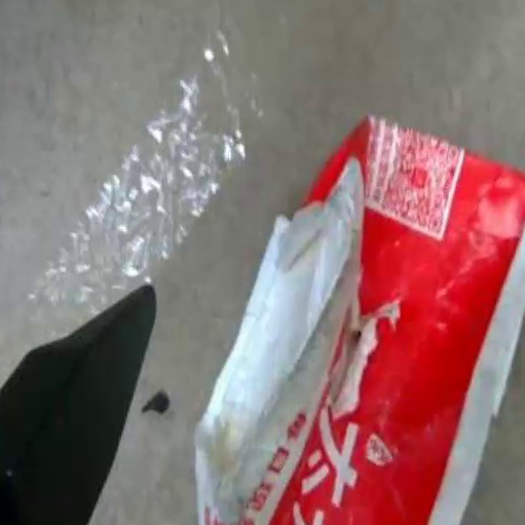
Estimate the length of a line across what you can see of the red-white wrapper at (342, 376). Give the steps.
True size ~ 9.6 cm
Edge pixels: (238, 341), (488, 426)
Size in the image = sqrt((488 - 238)**2 + (426 - 341)**2) = 264 px
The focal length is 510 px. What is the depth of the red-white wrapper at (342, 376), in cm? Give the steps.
Distance = focal length * true size / size in the image = 510 * 9.6 / 264 = 18.5 cm
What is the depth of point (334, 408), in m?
0.19
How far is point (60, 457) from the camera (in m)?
0.08
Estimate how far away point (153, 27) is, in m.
0.24
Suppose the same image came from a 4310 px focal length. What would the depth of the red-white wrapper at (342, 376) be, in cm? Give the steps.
Distance = focal length * true size / size in the image = 4310 * 9.6 / 264 = 156.7 cm
